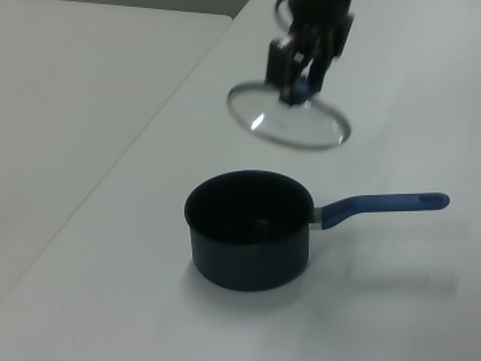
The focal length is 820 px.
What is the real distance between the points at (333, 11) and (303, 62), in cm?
7.6
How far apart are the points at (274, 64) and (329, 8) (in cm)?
9.4
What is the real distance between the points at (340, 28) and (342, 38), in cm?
1.3
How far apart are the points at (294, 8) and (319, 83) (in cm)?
13.9
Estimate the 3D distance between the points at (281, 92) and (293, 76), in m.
0.032
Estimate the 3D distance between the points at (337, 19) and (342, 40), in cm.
9.4
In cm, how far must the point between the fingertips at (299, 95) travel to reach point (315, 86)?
2.9
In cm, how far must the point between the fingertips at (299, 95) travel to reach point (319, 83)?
3.2
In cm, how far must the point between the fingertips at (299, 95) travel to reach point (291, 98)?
3.7
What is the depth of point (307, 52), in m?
0.986
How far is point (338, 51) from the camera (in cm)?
105.1
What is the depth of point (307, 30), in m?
0.964
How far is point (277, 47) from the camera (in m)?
0.960
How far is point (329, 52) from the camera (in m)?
1.023
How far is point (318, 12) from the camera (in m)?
0.941
